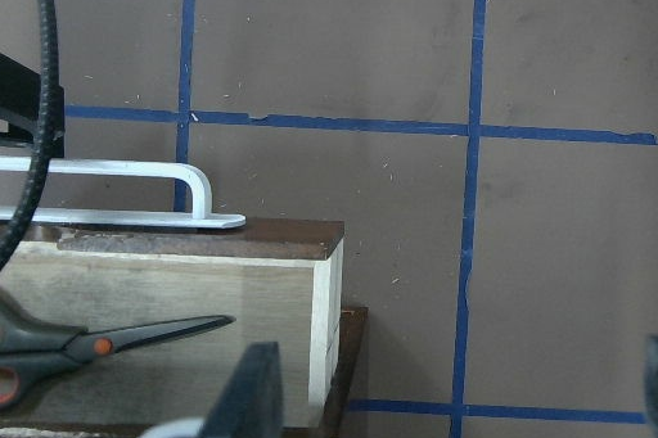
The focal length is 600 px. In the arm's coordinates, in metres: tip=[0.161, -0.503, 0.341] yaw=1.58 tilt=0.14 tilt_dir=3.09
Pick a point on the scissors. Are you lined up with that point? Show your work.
Scissors: pixel (39, 351)
Spot straight below the gripper: (429, 220)
Gap right in the image ≈ -0.225 m
Gap up in the image ≈ -0.052 m
Image right, in the arm's axes = (cos(yaw), sin(yaw)) = (cos(1.58), sin(1.58)) = (-0.009, 1.000)
Image up, in the arm's axes = (-sin(yaw), cos(yaw)) = (-1.000, -0.009)
Move = gap right · image right + gap up · image up = -0.225 · (-0.009, 1.000) + (-0.052) · (-1.000, -0.009) = (0.054, -0.225) m
Target = tip + move = (0.161, -0.503) + (0.054, -0.225) = (0.215, -0.728) m
Length of the move = √(0.054² + (-0.225)²) = 0.231 m
Lined up (within 0.02 m)? 0.231 ≥ 0.02, so no
